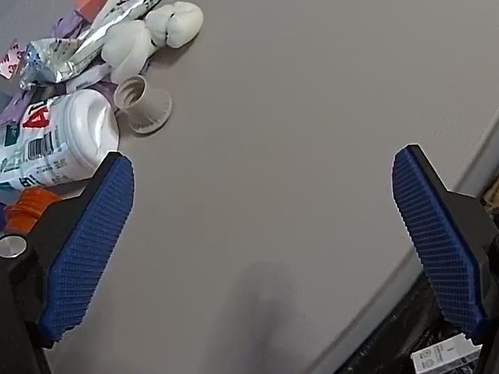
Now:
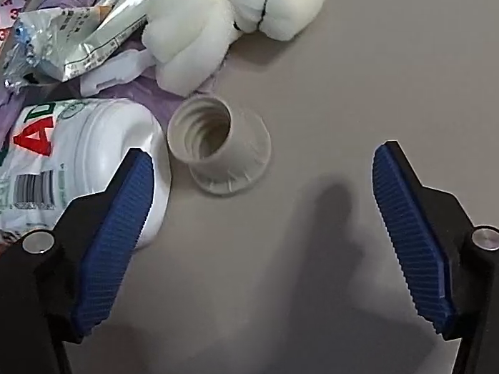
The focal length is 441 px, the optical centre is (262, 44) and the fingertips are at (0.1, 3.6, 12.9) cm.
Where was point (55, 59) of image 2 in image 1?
[52, 68]
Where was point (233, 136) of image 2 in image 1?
[145, 95]
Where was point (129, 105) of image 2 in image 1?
[93, 91]
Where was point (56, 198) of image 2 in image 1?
[54, 146]
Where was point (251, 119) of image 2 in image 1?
[161, 92]
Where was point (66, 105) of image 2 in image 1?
[55, 99]
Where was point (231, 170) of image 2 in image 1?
[149, 117]
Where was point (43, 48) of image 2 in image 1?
[45, 59]
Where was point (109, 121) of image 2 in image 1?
[80, 99]
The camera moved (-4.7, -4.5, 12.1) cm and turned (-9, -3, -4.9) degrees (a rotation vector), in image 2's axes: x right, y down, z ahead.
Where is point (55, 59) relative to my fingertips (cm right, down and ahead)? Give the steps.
In image 1: (52, 68)
Lens distortion: significant, but it mostly cancels in the depth
Corrected for the turn = (52, 68) rotated by (9, 3, 4.9) degrees = (80, -18)
Parallax in y = -18 - 59 = -77 px
Pixels from centre = -18 - 44 = -62 px
Depth = (focal length × move down - pixels from centre × move ahead) / parallax = (441 × (-4.5) - (-62) × 12.1) / (-77) = (-1984.5 - (-750.2)) / (-77) = -1234.3 / (-77) = 16.0 cm
Right of the camera ≈ -8.2 cm
Down from the camera ≈ 0.6 cm
From the fingertips = (right, down, depth) - fingertips = (-8.2, 0.6, 16.0) - (0.1, 3.6, 12.9) = (-8.3, -3.0, 3.1) cm
Between the fingers? no
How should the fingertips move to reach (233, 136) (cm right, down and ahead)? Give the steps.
In image 1: (145, 95)
Lens distortion: small
Corrected for the turn = (145, 95) rotated by (9, 3, 4.9) degrees = (169, 16)
Parallax in y = 16 - 136 = -120 px
Pixels from centre = 16 - 44 = -28 px
Depth = (focal length × move down - pixels from centre × move ahead) / parallax = (441 × (-4.5) - (-28) × 12.1) / (-120) = (-1984.5 - (-338.8)) / (-120) = -1645.7 / (-120) = 13.7 cm
Right of the camera = (x - centre x) × depth / focal length = (233 - 262) × 13.7 / 441 = -0.9 cm
Down from the camera = (y - centre y) × depth / focal length = (136 - 44) × 13.7 / 441 = 2.9 cm
From the fingertips = (right, down, depth) - fingertips = (-0.9, 2.9, 13.7) - (0.1, 3.6, 12.9) = (-1.0, -0.7, 0.8) cm
Between the fingers? maybe
